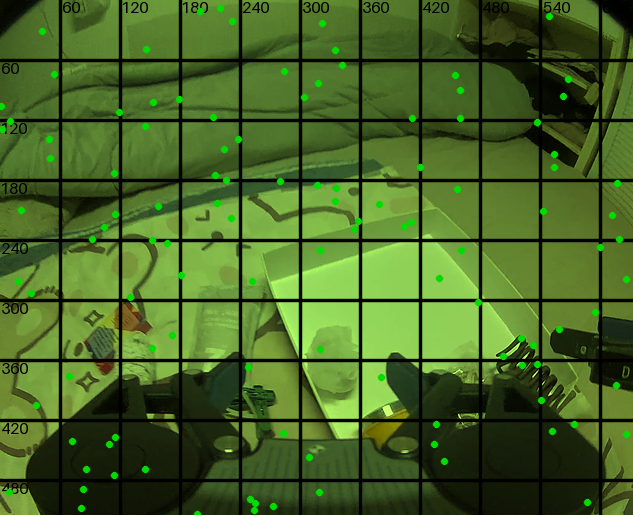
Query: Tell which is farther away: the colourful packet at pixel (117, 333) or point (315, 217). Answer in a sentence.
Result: Of the colourful packet at pixel (117, 333) and point (315, 217), the one farther from the camera is point (315, 217).
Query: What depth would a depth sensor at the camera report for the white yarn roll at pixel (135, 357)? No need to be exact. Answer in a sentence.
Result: Looking through the camera, the white yarn roll at pixel (135, 357) is about 267 mm away.
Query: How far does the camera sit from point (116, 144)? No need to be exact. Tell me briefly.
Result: Point (116, 144) has a depth from the camera of 473 mm.
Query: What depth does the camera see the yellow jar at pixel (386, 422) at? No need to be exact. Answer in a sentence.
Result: The distance from the camera to the yellow jar at pixel (386, 422) is 228 mm.
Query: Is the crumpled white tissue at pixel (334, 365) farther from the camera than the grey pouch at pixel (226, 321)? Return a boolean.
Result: False
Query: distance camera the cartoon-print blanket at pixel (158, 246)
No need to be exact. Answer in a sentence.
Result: From the lens, the cartoon-print blanket at pixel (158, 246) is about 396 mm away.
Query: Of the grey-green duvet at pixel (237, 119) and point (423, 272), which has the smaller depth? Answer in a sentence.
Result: Between the grey-green duvet at pixel (237, 119) and point (423, 272), the lens is nearest to point (423, 272).
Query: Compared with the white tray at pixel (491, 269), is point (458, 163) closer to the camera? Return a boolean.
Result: False
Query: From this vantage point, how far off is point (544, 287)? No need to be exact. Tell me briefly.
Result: From the lens, point (544, 287) is about 401 mm away.
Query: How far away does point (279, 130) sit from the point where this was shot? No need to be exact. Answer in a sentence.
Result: Seen from the camera, point (279, 130) lies at a depth of 586 mm.
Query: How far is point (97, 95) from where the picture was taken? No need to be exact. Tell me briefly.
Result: The distance between the lens and point (97, 95) is 475 mm.
